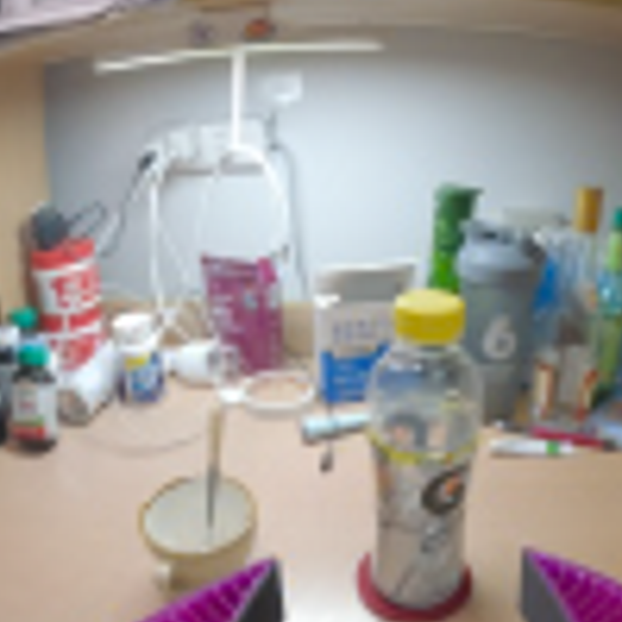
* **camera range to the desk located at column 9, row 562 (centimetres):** 42.1
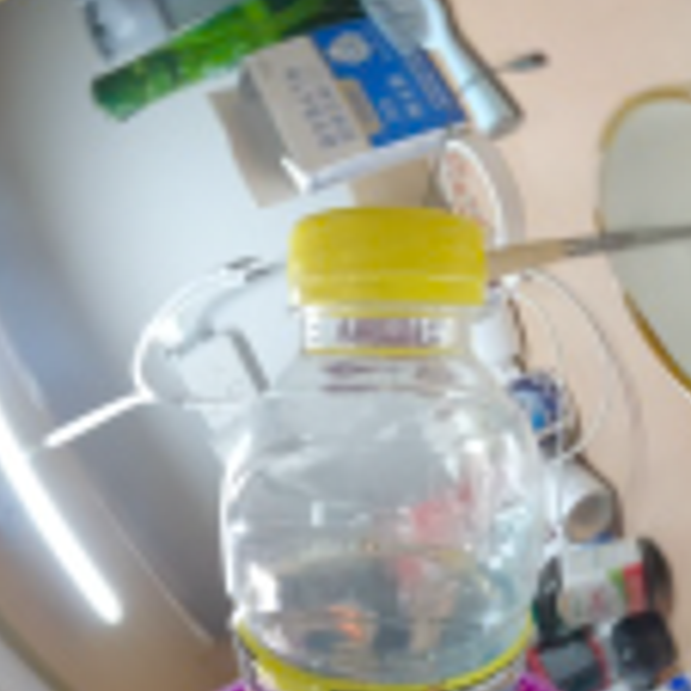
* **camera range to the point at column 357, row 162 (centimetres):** 37.5
